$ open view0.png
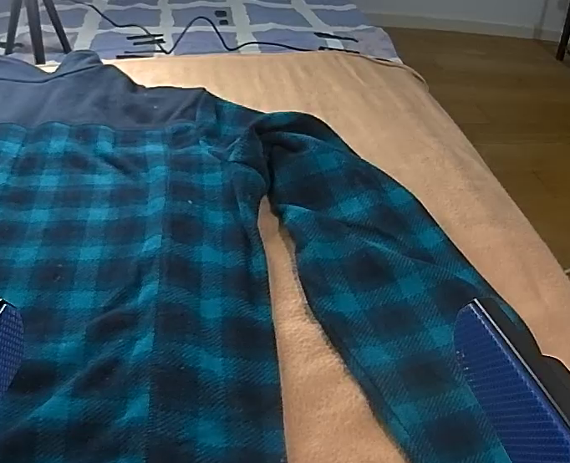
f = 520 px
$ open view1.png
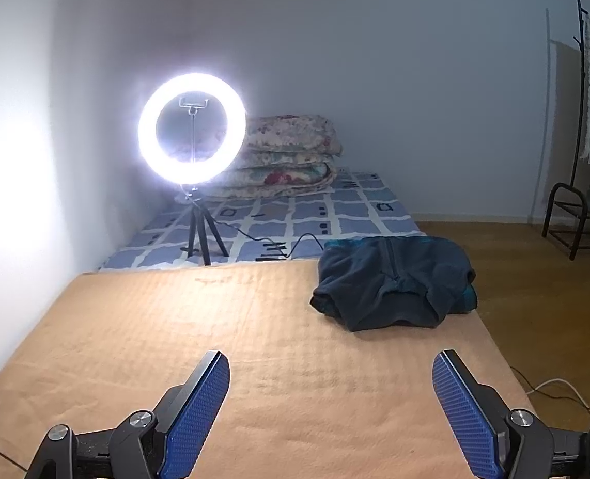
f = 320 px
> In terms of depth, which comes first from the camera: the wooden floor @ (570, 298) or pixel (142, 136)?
pixel (142, 136)
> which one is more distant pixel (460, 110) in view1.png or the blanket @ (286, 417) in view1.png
pixel (460, 110) in view1.png
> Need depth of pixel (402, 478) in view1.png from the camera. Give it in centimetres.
25.7
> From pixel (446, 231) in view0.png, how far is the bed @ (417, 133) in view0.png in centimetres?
18.2
